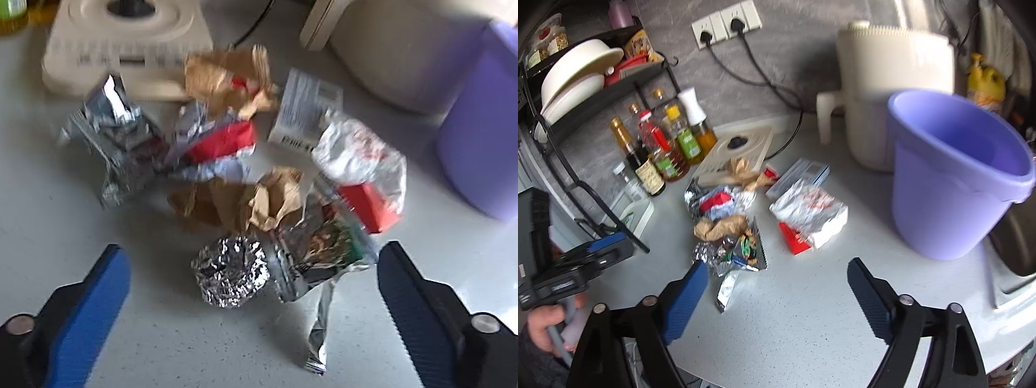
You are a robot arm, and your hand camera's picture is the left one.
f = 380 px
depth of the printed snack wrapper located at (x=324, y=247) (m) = 0.229
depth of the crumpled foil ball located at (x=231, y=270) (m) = 0.214
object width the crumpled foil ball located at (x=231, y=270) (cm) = 4.3
